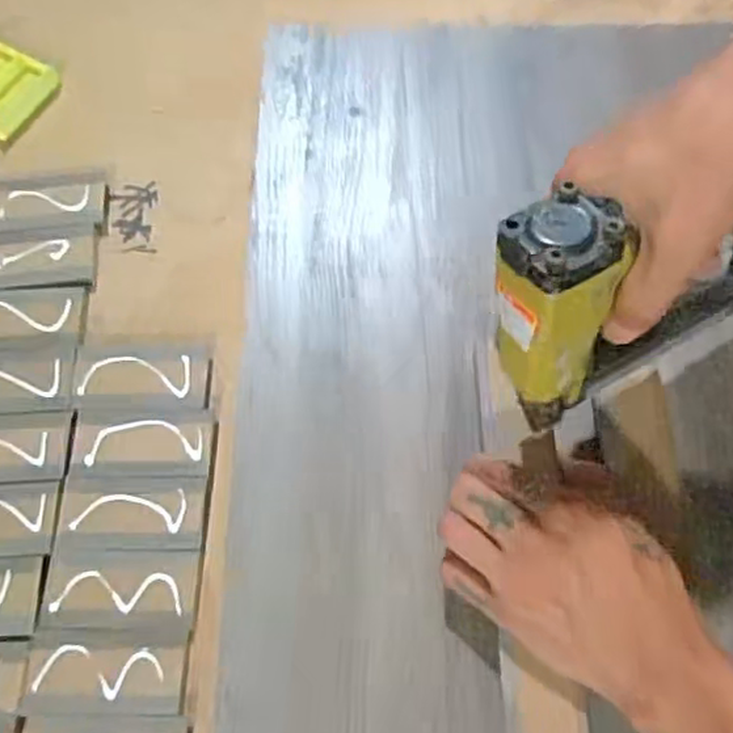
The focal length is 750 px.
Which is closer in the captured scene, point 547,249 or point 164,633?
point 547,249

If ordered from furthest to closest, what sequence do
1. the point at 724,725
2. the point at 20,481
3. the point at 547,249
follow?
1. the point at 20,481
2. the point at 724,725
3. the point at 547,249

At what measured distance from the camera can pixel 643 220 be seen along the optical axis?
0.964 feet

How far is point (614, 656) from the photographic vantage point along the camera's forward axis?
34.3cm

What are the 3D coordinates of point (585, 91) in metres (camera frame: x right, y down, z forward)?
(0.159, -0.200, 0.529)

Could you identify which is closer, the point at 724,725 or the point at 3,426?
the point at 724,725

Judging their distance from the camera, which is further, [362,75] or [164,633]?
[362,75]

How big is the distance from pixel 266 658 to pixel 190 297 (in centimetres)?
22.2

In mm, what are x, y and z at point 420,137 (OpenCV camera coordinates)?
(38, -162, 521)

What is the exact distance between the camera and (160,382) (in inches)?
18.11

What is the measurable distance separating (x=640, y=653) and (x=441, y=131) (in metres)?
0.355

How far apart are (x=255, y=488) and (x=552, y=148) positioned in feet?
0.992

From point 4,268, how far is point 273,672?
0.301 meters

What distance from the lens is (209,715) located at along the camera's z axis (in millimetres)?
399

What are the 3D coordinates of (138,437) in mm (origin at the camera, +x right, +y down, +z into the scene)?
(-132, 41, 449)

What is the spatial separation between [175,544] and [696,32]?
508 mm

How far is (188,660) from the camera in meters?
0.404

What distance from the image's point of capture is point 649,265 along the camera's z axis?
29.6cm

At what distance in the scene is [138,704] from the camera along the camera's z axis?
39.7cm

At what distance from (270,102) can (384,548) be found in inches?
12.66

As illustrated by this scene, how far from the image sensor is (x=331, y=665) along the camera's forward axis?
16.03 inches

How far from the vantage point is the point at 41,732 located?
15.51 inches

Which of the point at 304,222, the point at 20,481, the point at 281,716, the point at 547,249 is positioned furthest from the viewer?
the point at 304,222
